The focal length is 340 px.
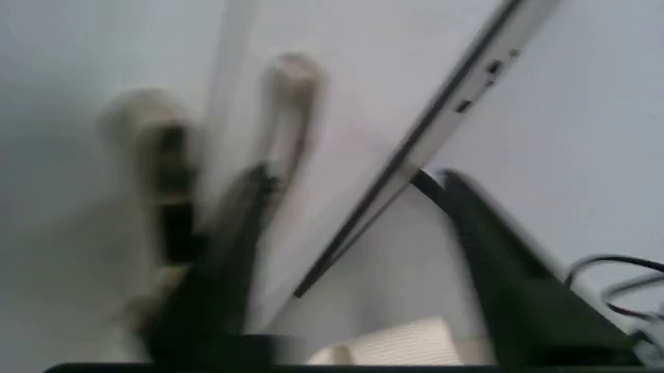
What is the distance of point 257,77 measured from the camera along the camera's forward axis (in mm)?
148

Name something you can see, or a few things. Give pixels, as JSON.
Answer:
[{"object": "blurred handles", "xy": [291, 93]}]
